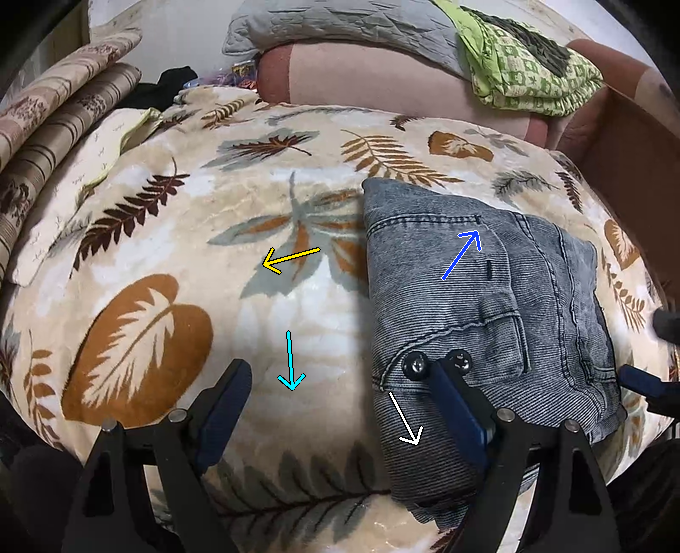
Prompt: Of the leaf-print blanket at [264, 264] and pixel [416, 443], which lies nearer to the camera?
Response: pixel [416, 443]

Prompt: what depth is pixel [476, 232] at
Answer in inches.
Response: 6.0

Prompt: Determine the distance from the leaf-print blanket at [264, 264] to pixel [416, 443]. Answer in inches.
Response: 6.0

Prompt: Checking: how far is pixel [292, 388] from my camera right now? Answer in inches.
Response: 5.4

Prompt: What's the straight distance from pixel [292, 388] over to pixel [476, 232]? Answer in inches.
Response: 5.9

